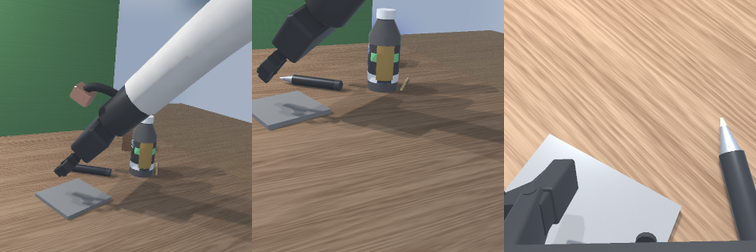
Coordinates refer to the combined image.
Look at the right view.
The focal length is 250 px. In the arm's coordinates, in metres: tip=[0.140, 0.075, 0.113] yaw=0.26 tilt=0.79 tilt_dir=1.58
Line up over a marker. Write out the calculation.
Marker: at (741, 189)
Where the gripper would land if it went straight down: (669, 191)
Gap right in the image ≈ 0.041 m
Gap up in the image ≈ -0.001 m
Image right, in the arm's axes = (cos(yaw), sin(yaw)) = (cos(0.26), sin(0.26)) = (0.966, 0.257)
Image up, in the arm's axes = (-sin(yaw), cos(yaw)) = (-0.257, 0.966)
Move = gap right * image right + gap up * image up = 0.041 * (0.966, 0.257) + (-0.001) * (-0.257, 0.966) = (0.040, 0.010) m
New position = tip + move = (0.140, 0.075) + (0.040, 0.010) = (0.180, 0.085) m
Distance to move = sqrt(0.040^2 + 0.010^2) = 0.041 m
Lined up before moving (within 0.02 m)? 0.041 >= 0.02, so no
